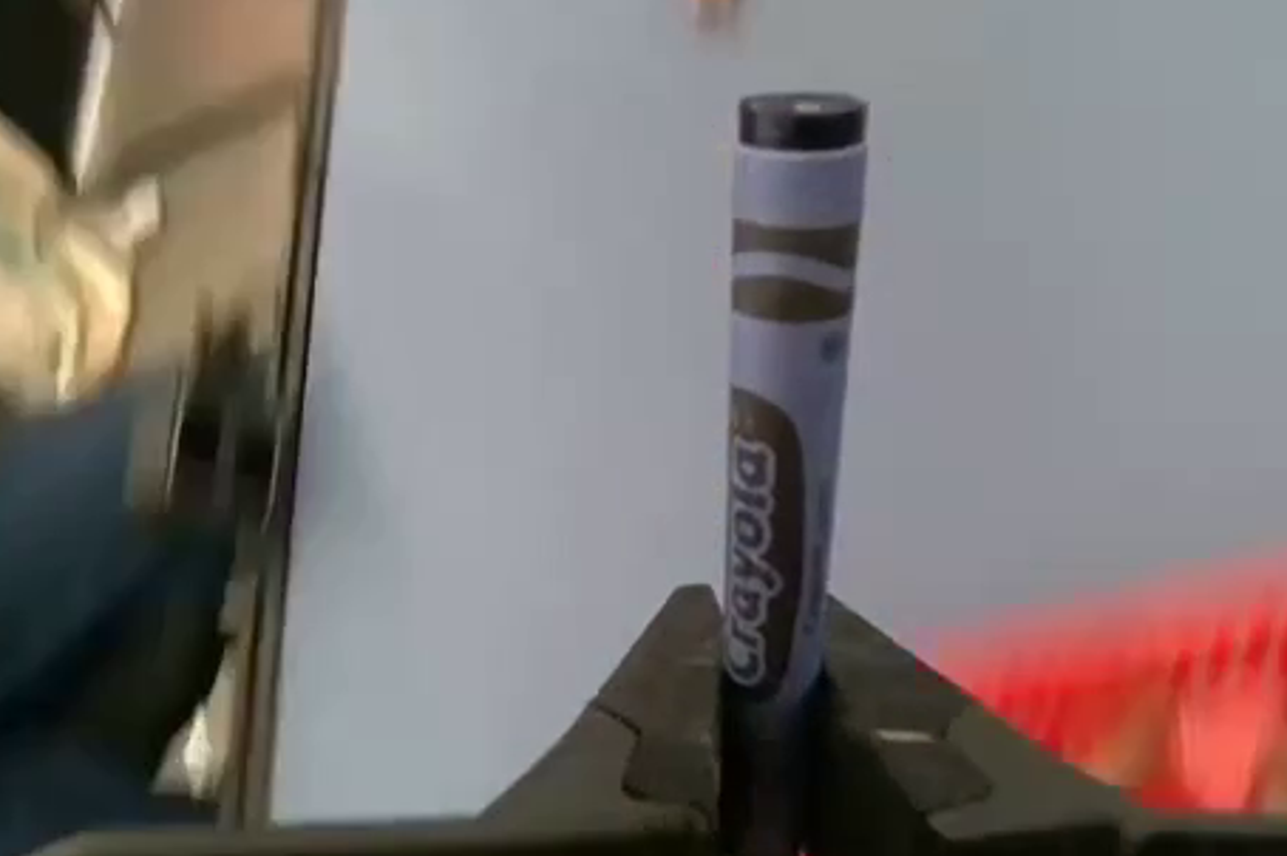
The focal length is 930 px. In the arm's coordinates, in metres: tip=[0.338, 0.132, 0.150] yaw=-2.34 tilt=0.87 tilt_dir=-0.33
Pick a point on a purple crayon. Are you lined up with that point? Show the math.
Purple crayon: pixel (780, 395)
Spot straight below the gripper: (969, 762)
Offset right in the picture ≈ 0.019 m, after correcting for the viewing angle (in raw pixels, the point is left of the landing spot)
Offset up in the picture ≈ 0.008 m
Picture right, in the arm's axes = (cos(yaw), sin(yaw)) = (cos(-2.34), sin(-2.34)) = (-0.696, -0.718)
Picture up, in the arm's axes = (-sin(yaw), cos(yaw)) = (0.718, -0.696)
Move = offset right · picture right + offset up · picture up = 0.019 · (-0.696, -0.718) + 0.008 · (0.718, -0.696) = (-0.007, -0.019) m
Target = tip + move = (0.338, 0.132) + (-0.007, -0.019) = (0.331, 0.113) m
Length of the move = √((-0.007)² + (-0.019)²) = 0.02025 m
Lined up (within 0.02 m)? 0.02025 ≥ 0.02, so no
